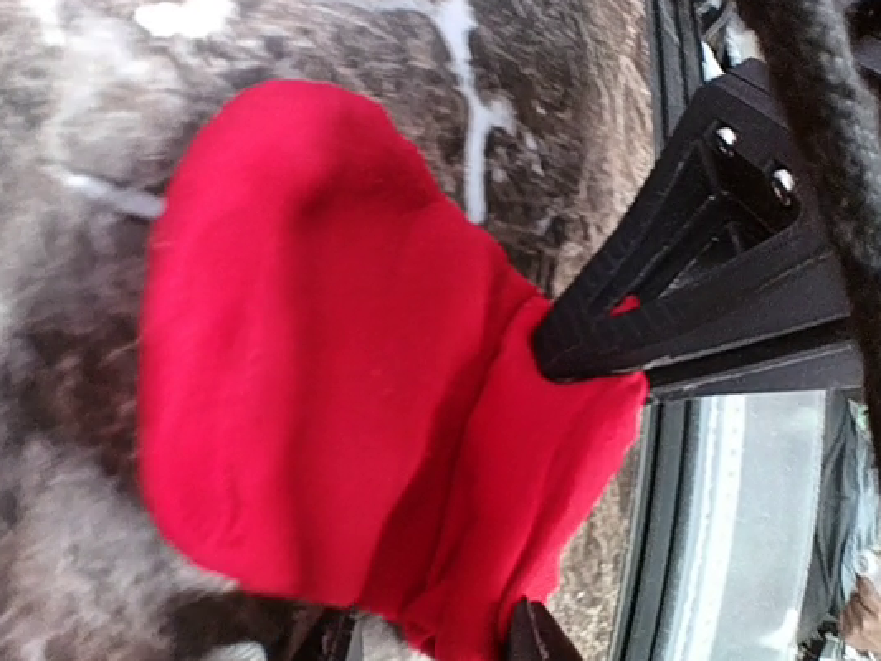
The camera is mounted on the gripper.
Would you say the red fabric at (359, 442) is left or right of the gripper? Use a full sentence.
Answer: To bring the tool in line with the red fabric at (359, 442), nudge it left.
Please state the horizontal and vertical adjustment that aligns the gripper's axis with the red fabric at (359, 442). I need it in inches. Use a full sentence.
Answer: The in-plane displacement from the gripper axis to the red fabric at (359, 442) amounts to 0.5 in to the left and 1.1 in up.
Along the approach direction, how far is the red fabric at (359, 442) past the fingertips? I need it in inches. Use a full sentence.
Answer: The approach depth from the fingertips to the red fabric at (359, 442) is about 0.7 in.
